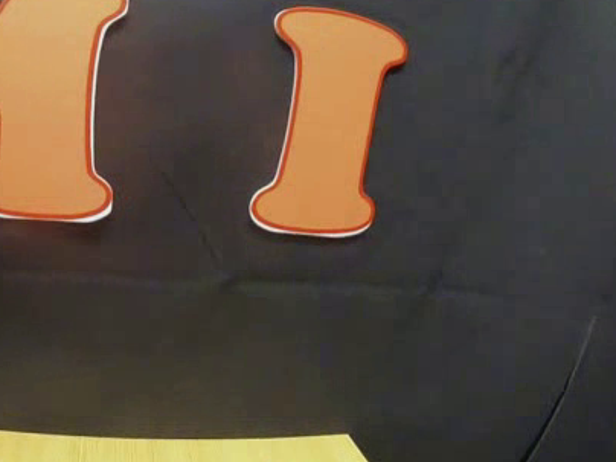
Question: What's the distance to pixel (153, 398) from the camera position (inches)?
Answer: 24.4 in.

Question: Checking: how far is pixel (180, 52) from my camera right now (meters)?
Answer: 0.474 m.

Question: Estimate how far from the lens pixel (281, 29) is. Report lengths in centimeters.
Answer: 50.1 cm.

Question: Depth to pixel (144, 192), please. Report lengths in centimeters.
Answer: 51.1 cm.

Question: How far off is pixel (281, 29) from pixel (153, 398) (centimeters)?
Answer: 56.5 cm.

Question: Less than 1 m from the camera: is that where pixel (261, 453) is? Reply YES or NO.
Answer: YES.

